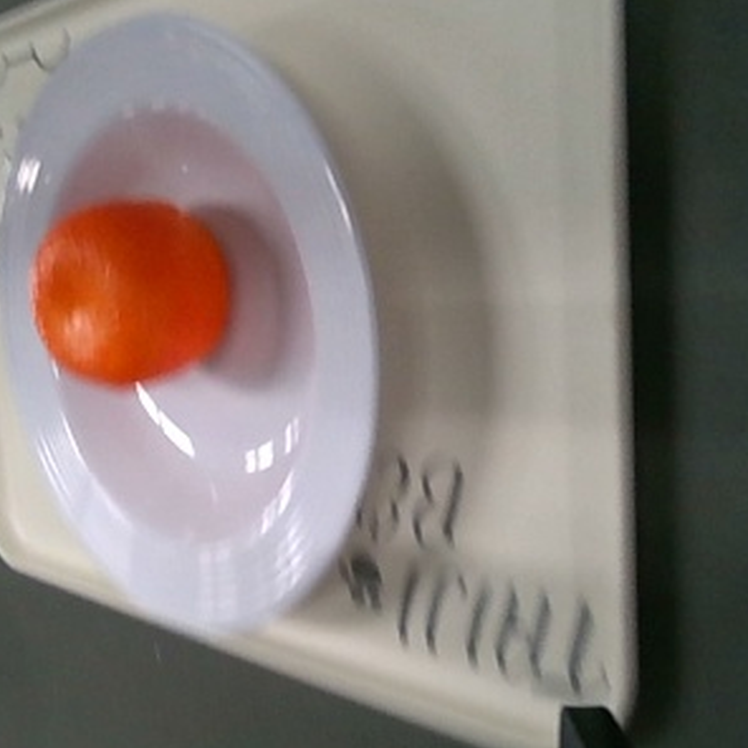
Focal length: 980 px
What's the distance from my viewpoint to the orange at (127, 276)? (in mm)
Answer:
roughly 330 mm
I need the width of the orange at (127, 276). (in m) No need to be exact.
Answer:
roughly 0.07 m
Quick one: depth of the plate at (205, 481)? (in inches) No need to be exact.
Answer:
roughly 15 in
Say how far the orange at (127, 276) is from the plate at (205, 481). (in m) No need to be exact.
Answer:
roughly 0.09 m
